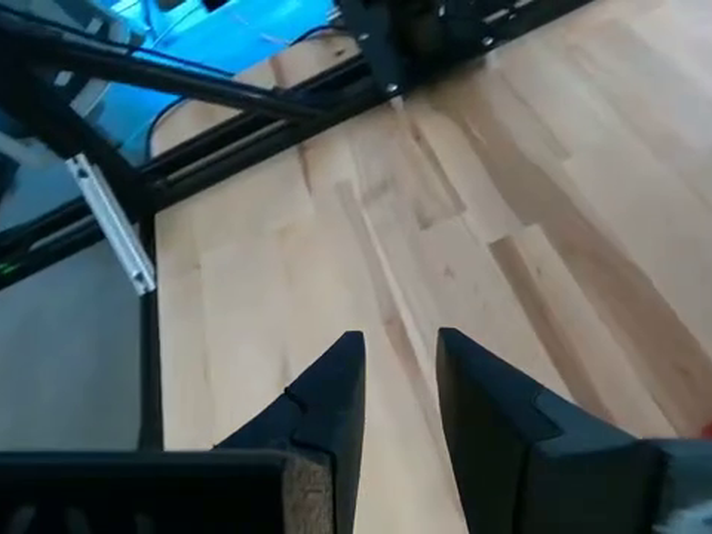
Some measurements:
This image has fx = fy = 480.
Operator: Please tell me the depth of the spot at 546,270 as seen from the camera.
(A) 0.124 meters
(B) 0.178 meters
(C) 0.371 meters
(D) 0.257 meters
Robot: C
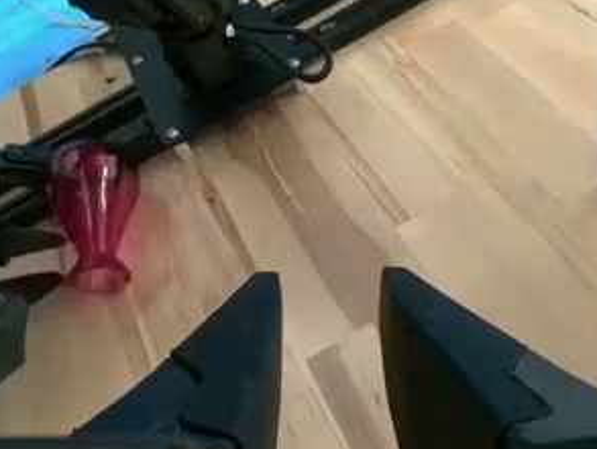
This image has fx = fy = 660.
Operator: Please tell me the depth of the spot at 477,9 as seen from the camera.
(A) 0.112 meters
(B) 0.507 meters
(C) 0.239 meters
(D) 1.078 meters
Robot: B
